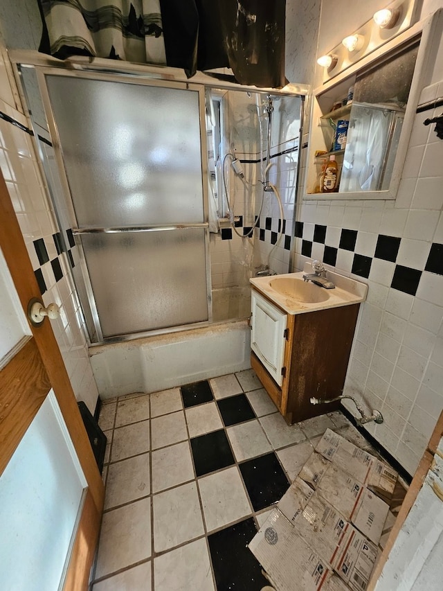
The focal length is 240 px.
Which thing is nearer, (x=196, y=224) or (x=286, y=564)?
(x=286, y=564)

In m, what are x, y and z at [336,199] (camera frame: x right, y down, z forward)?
(0.64, -0.54, 1.32)

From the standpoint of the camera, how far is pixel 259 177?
2.26 metres

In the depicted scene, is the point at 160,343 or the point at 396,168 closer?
the point at 396,168

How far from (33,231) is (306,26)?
190 centimetres

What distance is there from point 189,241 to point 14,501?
1299 mm

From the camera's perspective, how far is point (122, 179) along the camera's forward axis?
1.28m

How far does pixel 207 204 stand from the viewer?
1456 millimetres

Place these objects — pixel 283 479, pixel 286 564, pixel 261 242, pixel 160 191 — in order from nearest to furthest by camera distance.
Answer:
pixel 286 564 < pixel 283 479 < pixel 160 191 < pixel 261 242

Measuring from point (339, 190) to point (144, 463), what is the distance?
1.85 meters

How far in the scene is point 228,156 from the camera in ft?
7.01

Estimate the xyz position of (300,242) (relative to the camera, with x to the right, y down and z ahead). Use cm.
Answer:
(57, -38, 171)

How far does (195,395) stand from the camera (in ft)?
5.42

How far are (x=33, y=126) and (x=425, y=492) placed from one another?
1845 mm

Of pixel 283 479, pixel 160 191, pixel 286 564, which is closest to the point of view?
pixel 286 564

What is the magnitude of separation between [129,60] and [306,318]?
1.58 metres

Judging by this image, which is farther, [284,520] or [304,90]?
[304,90]

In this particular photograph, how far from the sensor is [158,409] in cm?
155

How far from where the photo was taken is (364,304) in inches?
48.8

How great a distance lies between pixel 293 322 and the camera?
1149 mm

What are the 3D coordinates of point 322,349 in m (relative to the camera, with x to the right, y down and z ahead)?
(0.55, 0.29, 1.28)

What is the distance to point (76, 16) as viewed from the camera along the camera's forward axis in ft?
3.31

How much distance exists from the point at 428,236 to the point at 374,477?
1134 mm
